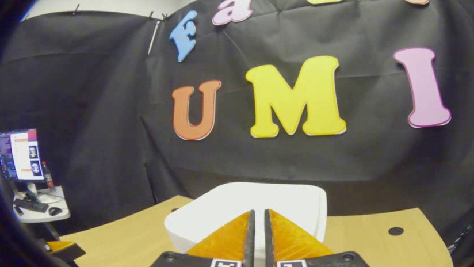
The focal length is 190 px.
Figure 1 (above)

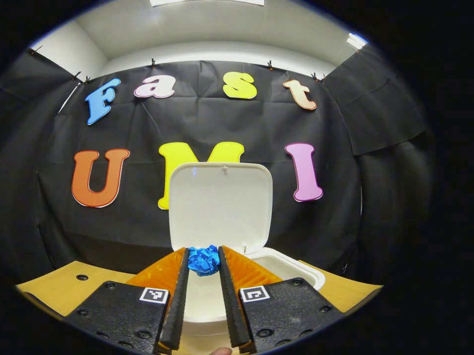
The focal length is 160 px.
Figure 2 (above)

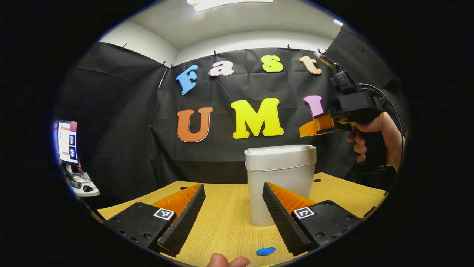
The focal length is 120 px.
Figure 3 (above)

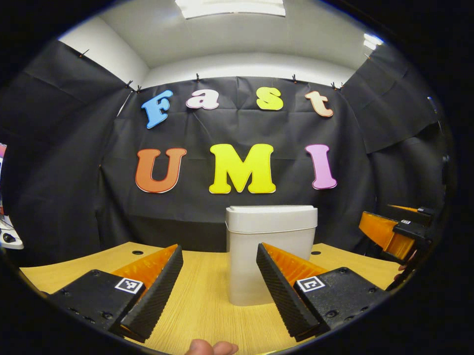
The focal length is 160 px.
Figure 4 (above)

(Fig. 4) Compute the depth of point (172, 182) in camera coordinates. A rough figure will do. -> about 748 millimeters
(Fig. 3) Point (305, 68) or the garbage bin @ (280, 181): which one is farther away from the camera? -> point (305, 68)
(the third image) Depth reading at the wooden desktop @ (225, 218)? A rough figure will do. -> about 309 millimeters
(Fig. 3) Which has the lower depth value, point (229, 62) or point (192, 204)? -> point (192, 204)
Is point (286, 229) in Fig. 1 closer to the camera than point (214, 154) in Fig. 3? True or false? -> true
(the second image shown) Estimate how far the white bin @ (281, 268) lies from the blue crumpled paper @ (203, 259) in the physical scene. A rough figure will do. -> about 176 millimeters
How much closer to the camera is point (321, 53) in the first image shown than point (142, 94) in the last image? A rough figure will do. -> 307 millimeters
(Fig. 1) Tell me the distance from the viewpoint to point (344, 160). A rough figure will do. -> about 513 millimeters
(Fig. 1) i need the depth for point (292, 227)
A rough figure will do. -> about 111 millimeters
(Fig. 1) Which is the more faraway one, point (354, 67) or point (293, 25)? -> point (293, 25)
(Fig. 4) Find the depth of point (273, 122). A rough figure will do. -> about 845 millimeters
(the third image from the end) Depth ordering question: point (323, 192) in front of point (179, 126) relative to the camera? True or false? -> false
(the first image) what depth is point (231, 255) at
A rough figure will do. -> about 80 millimeters
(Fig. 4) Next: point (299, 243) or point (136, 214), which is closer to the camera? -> point (299, 243)
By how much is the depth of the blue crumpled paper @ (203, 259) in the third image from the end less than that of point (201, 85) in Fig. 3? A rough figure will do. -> 716 millimeters
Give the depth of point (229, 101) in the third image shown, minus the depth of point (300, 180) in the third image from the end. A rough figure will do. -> 136 millimeters
